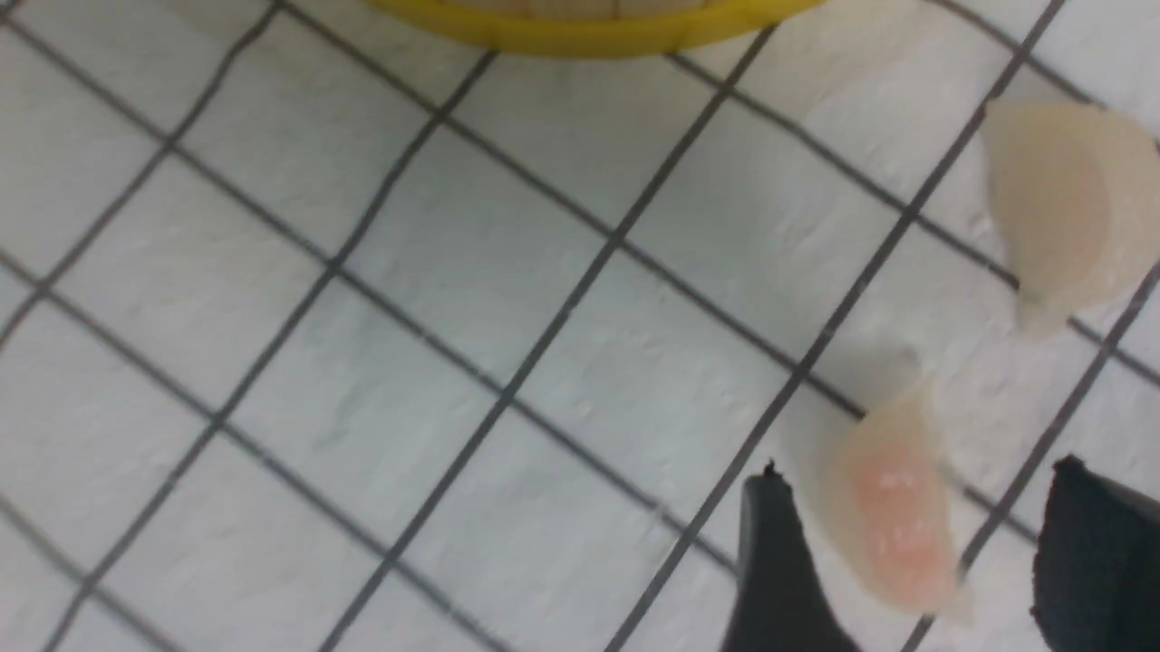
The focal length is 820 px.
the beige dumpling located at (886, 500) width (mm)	23
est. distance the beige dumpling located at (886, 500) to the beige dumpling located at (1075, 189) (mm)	78
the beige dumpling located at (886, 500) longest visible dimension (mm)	40
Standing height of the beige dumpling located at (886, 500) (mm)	16
